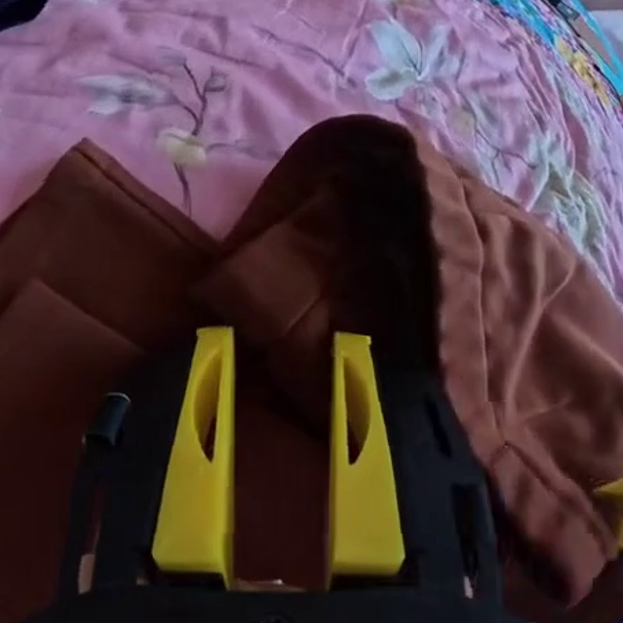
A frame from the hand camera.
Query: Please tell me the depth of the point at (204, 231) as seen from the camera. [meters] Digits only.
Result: 0.176
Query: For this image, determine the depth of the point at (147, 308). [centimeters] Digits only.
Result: 15.6
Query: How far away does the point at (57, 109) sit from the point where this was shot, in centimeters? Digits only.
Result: 17.3
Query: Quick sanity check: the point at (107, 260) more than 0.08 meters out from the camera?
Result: Yes
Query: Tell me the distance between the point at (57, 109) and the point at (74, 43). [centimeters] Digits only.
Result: 6.2
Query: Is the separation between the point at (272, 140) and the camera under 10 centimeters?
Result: No
